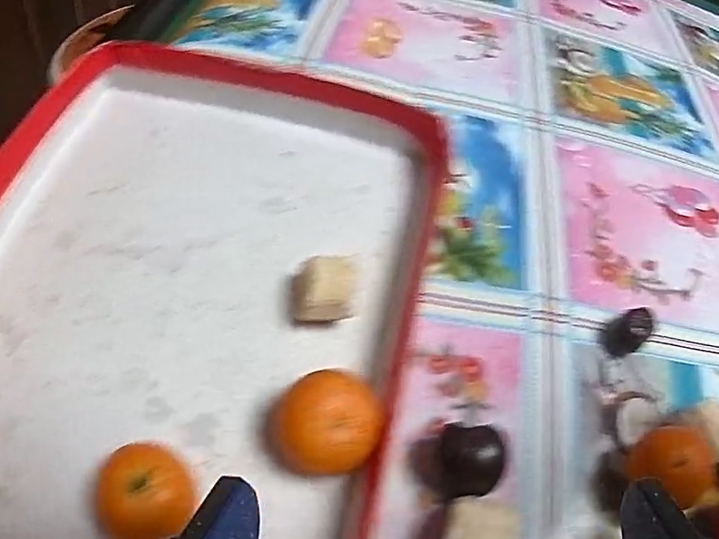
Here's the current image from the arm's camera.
Could the gripper sweep through the whole left half of the photo and hit the dark cherry at pixel (473,450)?
No.

Would taping a card over the left half of the image leave the dark cherry at pixel (473,450) mostly uncovered?
Yes.

